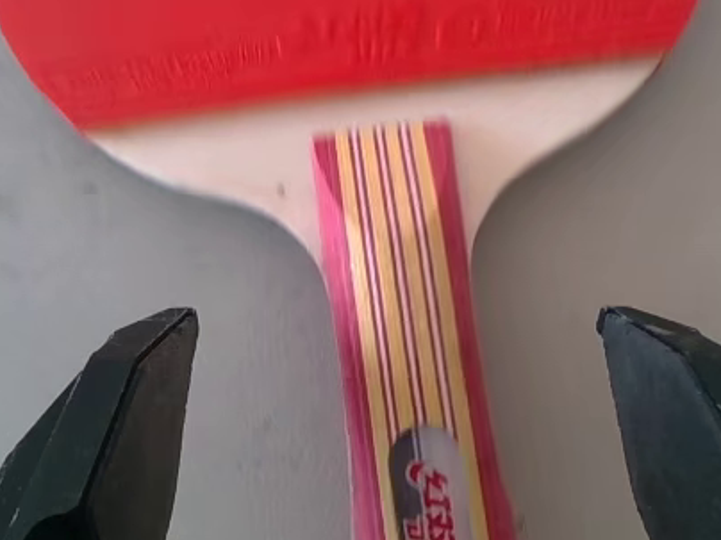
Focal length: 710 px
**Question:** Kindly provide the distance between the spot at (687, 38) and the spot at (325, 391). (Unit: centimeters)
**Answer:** 10.1cm

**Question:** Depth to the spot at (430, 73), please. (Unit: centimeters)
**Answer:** 12.6cm

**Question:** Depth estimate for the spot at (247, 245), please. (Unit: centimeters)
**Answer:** 14.1cm

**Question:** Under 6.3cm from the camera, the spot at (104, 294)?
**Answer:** nope

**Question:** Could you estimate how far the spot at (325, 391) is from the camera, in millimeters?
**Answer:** 135mm

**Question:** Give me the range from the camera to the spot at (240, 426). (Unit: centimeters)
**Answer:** 13.4cm

